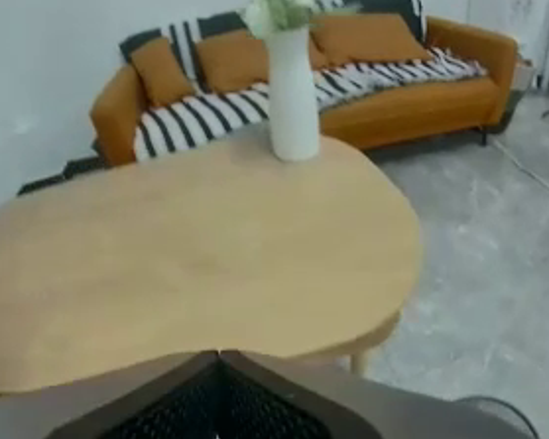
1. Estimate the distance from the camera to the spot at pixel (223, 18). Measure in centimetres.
116.9 centimetres
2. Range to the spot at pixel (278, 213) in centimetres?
46.0 centimetres
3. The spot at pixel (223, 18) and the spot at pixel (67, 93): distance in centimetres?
85.2 centimetres
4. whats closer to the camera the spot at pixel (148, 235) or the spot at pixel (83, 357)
The spot at pixel (83, 357)
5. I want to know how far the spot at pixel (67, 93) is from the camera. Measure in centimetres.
117.5 centimetres
